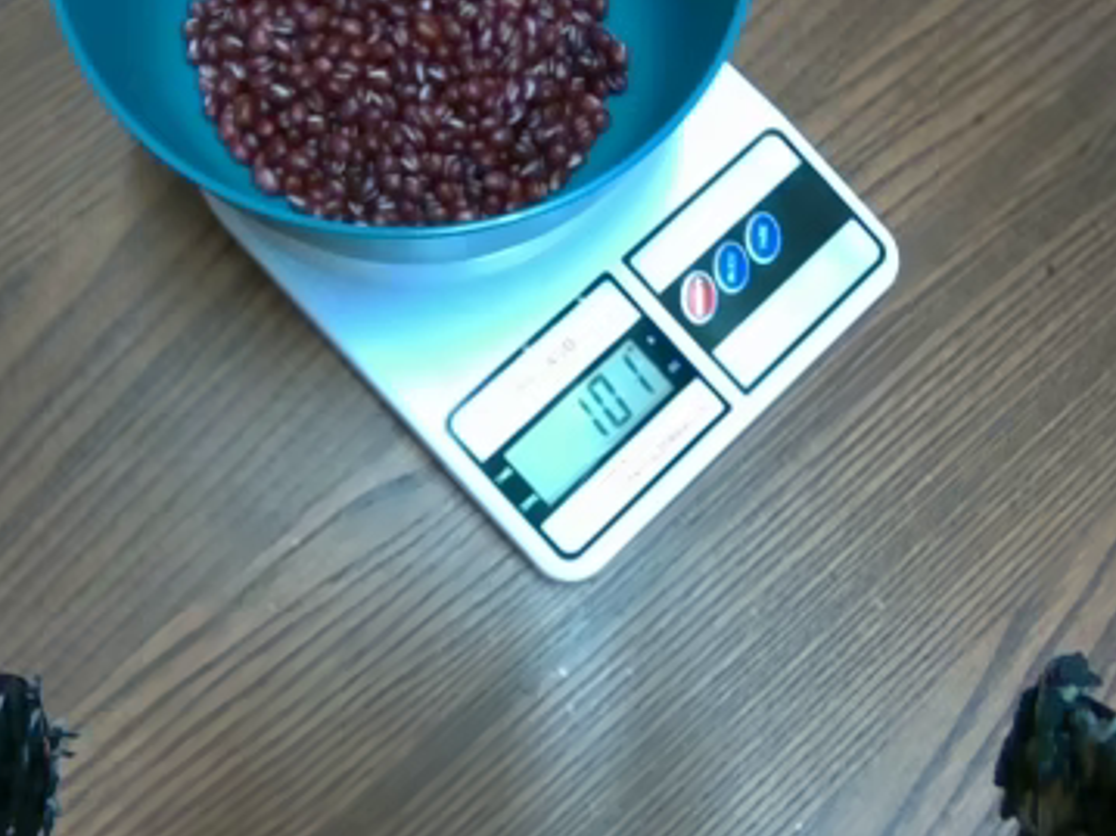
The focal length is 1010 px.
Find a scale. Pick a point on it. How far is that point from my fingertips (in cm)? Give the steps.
Where the fingertips would meet: at (535, 737), depth ~ 9.5 cm
Scale: at (585, 355), depth ~ 29.8 cm
Ahead = object depth - fingertip depth = 29.8 - 9.5 = 20.3 cm
Right of the fingertips ~ 1.3 cm
Down from the fingertips ~ -4.1 cm
Total distance = sqrt(ahead**2 + right**2 + down**2) = sqrt(20.3**2 + 1.3**2 + (-4.1)**2) = 20.8 cm
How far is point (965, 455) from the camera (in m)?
0.319
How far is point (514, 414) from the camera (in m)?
0.292
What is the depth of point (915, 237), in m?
0.336
